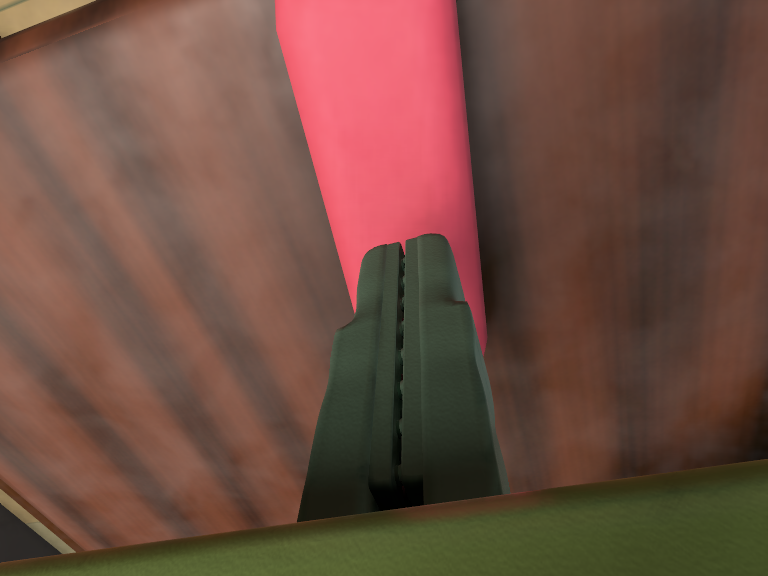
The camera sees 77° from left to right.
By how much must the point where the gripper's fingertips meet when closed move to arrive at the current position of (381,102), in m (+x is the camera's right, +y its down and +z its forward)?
(-0.009, -0.036, -0.013)

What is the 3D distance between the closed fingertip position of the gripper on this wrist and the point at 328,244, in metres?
0.055

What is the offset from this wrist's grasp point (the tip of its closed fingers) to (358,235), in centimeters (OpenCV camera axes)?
(-1.7, -0.3, 1.0)

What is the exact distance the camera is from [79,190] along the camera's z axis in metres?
0.183

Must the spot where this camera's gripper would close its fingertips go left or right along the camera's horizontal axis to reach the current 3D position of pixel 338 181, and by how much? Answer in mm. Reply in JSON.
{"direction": "left", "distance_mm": 22}

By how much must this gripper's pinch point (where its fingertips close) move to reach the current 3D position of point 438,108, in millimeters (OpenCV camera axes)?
(6, -35, -12)

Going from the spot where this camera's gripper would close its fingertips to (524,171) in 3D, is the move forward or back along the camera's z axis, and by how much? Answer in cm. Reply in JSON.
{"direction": "forward", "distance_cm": 2.6}

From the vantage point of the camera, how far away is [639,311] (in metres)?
0.202

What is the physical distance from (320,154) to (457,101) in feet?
0.139

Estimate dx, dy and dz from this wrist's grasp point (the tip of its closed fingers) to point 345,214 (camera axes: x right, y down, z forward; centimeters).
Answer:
(-2.1, -0.9, 0.7)

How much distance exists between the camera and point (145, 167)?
17.7cm

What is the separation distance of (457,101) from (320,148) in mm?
41

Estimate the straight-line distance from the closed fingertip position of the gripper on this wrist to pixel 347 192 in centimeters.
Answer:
2.5

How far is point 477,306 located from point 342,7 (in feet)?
0.341

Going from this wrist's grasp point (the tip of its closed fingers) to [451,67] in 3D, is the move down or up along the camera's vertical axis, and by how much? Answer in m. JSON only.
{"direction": "up", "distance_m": 0.046}

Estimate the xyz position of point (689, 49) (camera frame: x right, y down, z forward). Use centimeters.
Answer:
(9.3, -7.2, 14.8)

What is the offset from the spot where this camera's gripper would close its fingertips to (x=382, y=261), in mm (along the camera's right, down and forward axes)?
(-9, 8, -29)

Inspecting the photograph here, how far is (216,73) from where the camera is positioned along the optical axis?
158mm

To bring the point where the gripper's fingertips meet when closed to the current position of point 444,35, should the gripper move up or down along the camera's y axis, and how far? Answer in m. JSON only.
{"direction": "up", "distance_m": 0.052}

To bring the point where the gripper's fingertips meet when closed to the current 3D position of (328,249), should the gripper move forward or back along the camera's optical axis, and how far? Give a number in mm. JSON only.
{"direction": "forward", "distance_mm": 47}
